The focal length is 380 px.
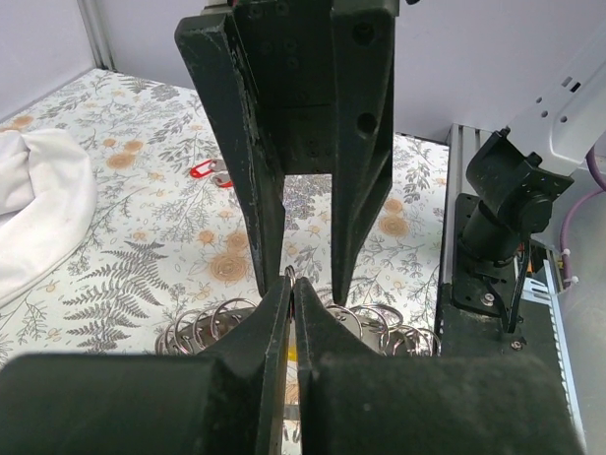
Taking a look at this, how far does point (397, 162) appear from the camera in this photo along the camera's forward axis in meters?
0.61

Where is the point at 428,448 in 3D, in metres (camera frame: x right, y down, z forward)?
(0.010, 0.017, 0.030)

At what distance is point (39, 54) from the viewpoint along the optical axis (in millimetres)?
684

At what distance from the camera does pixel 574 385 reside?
0.36 meters

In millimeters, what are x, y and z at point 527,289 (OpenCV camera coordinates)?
(264, 72, 446)

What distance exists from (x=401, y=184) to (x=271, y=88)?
1.420 feet

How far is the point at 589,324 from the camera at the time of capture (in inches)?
16.32

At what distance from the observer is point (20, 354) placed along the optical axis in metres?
0.36

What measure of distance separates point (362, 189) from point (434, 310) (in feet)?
0.98

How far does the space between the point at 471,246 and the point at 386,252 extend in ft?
0.33

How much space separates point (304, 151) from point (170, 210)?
340mm

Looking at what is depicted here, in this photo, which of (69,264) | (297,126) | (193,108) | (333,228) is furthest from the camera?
(193,108)

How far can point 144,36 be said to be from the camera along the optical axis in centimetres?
76.7

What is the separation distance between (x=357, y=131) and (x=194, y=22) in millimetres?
73

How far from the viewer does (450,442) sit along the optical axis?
30mm

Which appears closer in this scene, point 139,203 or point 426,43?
point 139,203

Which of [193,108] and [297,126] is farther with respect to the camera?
[193,108]

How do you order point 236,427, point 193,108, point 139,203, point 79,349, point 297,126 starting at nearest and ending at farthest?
1. point 236,427
2. point 297,126
3. point 79,349
4. point 139,203
5. point 193,108

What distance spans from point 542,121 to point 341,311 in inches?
10.24

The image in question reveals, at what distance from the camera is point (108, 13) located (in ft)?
2.47

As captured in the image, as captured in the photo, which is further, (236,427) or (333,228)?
(333,228)

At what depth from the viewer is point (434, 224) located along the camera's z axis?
51.4cm

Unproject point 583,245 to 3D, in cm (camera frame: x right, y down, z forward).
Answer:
(37.1, 2.4, 50.1)
